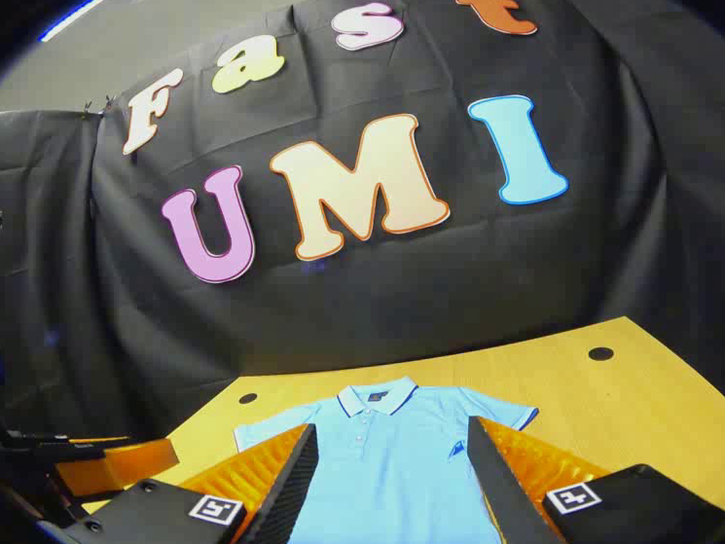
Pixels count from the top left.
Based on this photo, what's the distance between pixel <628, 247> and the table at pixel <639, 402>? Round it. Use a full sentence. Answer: The 3D distance between pixel <628, 247> and the table at pixel <639, 402> comes to 50 cm.
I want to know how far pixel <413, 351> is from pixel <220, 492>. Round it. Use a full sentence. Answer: A string stretched from pixel <413, 351> to pixel <220, 492> would measure 68 cm.
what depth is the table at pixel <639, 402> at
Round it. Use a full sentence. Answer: From where the picture was taken, the table at pixel <639, 402> is about 30 cm away.
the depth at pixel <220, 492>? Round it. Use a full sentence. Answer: Along the camera's viewing axis, pixel <220, 492> is 7 cm out.
